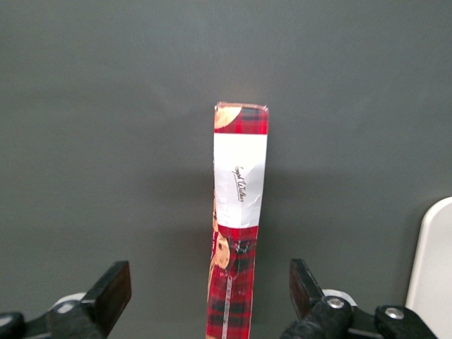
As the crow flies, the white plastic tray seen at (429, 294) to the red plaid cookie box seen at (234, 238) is 0.274 meters.
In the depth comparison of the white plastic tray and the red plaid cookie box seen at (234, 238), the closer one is the red plaid cookie box.
